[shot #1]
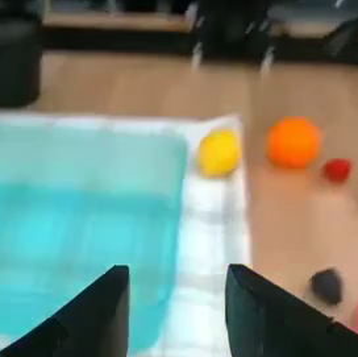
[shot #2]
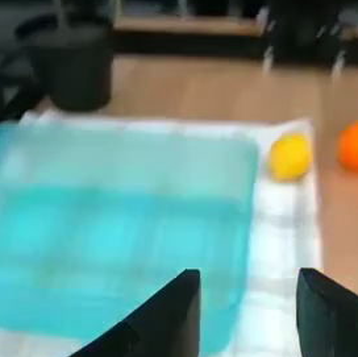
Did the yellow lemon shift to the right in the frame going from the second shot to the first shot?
no

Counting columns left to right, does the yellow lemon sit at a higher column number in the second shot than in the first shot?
yes

